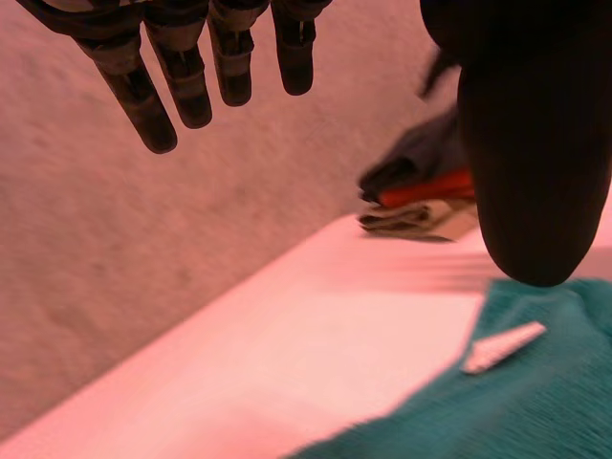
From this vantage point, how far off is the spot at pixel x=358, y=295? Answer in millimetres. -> About 472 millimeters.
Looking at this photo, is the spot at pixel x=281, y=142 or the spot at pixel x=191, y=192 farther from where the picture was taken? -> The spot at pixel x=281, y=142 sits farther back.
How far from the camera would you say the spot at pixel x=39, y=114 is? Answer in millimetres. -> That's 548 millimeters.
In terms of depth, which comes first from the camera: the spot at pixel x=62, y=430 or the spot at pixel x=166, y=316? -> The spot at pixel x=62, y=430 is closer.
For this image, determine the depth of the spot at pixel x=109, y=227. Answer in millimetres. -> It's 598 millimeters away.
